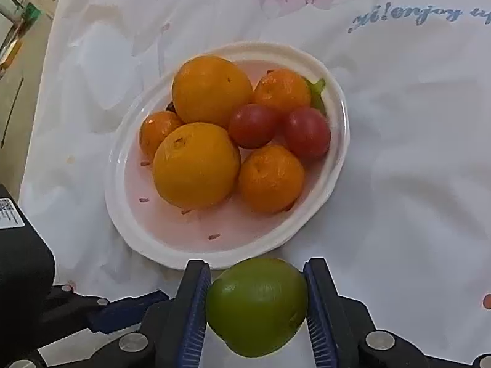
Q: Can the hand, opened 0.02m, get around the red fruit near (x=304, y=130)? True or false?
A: false
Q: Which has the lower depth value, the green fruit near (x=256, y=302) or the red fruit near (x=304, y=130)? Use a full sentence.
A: The green fruit near (x=256, y=302) and the red fruit near (x=304, y=130) differ in depth, and the closer of them is the green fruit.
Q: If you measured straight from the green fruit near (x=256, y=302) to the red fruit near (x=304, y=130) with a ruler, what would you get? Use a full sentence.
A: In the real scene, the green fruit near (x=256, y=302) and the red fruit near (x=304, y=130) are separated by 15.8cm, point to point.
